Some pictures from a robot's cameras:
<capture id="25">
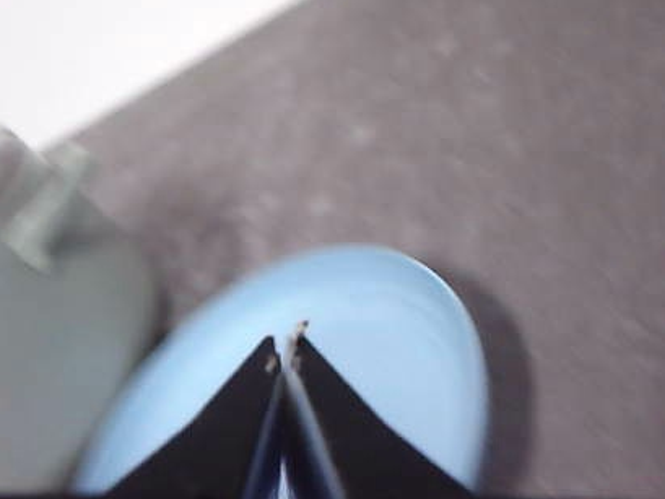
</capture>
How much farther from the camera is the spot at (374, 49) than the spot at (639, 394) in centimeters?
around 31.7 cm
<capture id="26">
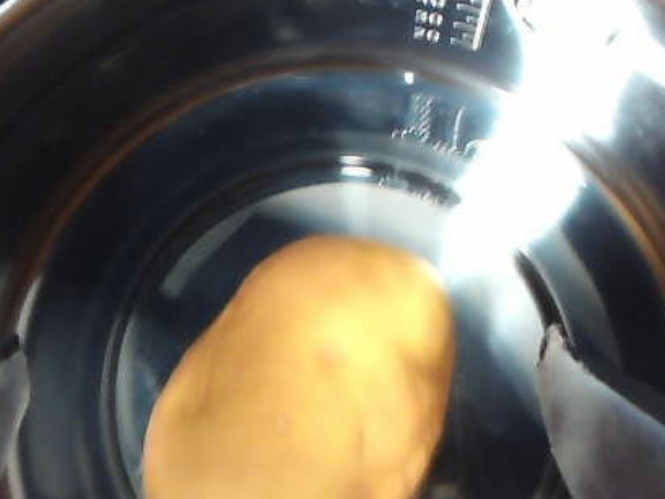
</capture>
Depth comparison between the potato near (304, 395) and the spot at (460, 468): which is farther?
the spot at (460, 468)
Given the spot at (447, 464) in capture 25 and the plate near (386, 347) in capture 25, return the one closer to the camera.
the spot at (447, 464) in capture 25
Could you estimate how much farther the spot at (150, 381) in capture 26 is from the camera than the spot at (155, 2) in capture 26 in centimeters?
around 4.1 cm
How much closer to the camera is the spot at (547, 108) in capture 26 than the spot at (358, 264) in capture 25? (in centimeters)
16.4 cm
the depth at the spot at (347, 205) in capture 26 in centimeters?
around 21.7 cm
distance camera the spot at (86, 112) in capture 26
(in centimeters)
around 18.3 cm
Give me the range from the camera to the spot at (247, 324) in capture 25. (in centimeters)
around 37.8 cm
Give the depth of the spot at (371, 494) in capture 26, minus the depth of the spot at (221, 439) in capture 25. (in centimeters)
5.2 cm
